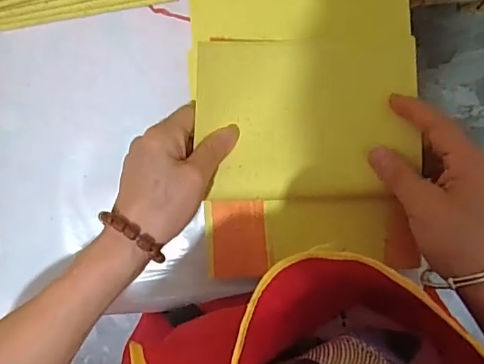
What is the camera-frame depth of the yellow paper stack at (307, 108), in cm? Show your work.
Edge pixels: (194, 134), (419, 134)
Actual span across the line of sight ≈ 16.0 cm
Apparent span = 419 − 194 = 225 px
Focal length ≈ 480 px
Distance = focal length × actual span ÷ apparent span = 480 × 16.0 ÷ 225 = 34.1 cm
